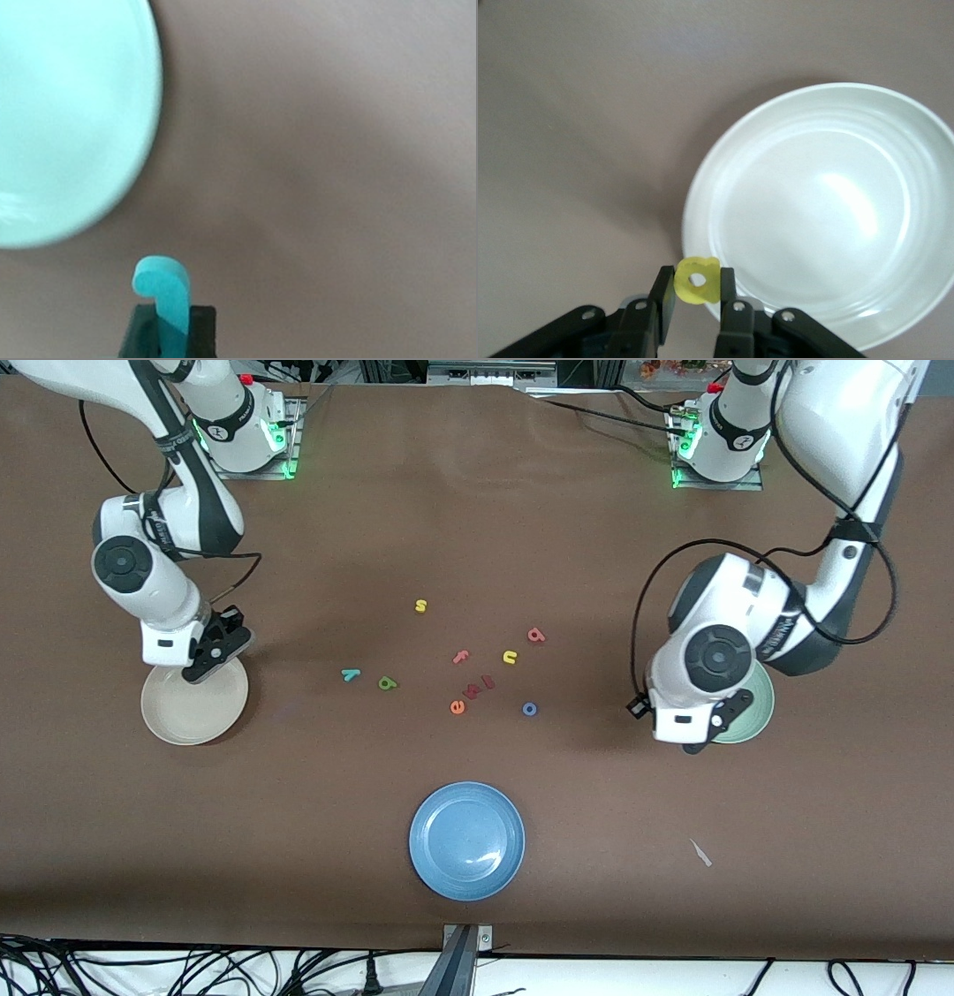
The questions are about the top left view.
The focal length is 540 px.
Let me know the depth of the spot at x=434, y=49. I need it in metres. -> About 0.256 m.
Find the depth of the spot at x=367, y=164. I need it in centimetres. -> About 27.7 cm.
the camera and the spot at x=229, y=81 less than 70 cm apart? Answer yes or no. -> Yes.
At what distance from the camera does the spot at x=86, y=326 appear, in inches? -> About 13.1 in.
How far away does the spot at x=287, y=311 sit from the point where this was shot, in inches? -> About 12.1 in.
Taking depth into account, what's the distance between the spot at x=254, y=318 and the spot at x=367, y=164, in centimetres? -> About 10.8 cm.
